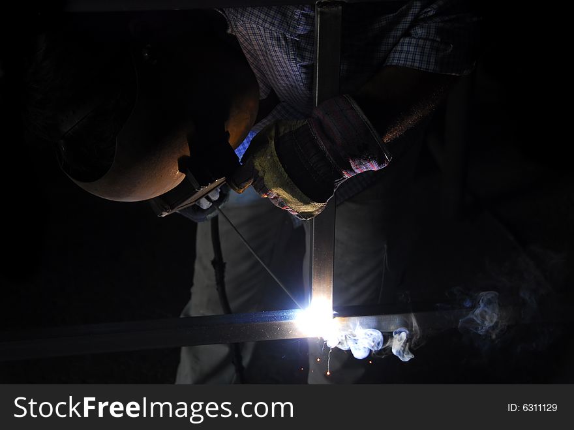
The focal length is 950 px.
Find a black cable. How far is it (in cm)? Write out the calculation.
Location: (223, 293)
Endpoints: (211, 219), (241, 382)
Apparent size = sqrt((241 - 211)^2 + (382 - 219)^2) = 166 px
Real size ≈ 35.9 cm
Distance = focal length * real size / apparent size = 950 * 35.9 / 166 = 205.5 cm
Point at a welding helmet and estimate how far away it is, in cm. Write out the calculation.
Location: (150, 139)
Endpoints: (116, 66), (190, 204)
Apparent size = sqrt((190 - 116)^2 + (204 - 66)^2) = 157 px
Real size ≈ 26.2 cm
Distance = focal length * real size / apparent size = 950 * 26.2 / 157 = 158.5 cm
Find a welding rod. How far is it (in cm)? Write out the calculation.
Location: (257, 256)
Endpoints: (210, 199), (300, 307)
Apparent size = sqrt((300 - 210)^2 + (307 - 199)^2) = 141 px
Real size ≈ 27.8 cm
Distance = focal length * real size / apparent size = 950 * 27.8 / 141 = 187.3 cm
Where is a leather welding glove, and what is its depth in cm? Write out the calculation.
Location: (311, 157)
Endpoints: (234, 190), (374, 128)
Apparent size = sqrt((374 - 234)^2 + (190 - 128)^2) = 153 px
Real size ≈ 25.6 cm
Distance = focal length * real size / apparent size = 950 * 25.6 / 153 = 159.0 cm
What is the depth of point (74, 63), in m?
1.52
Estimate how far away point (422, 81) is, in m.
1.62
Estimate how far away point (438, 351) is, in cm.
263.0
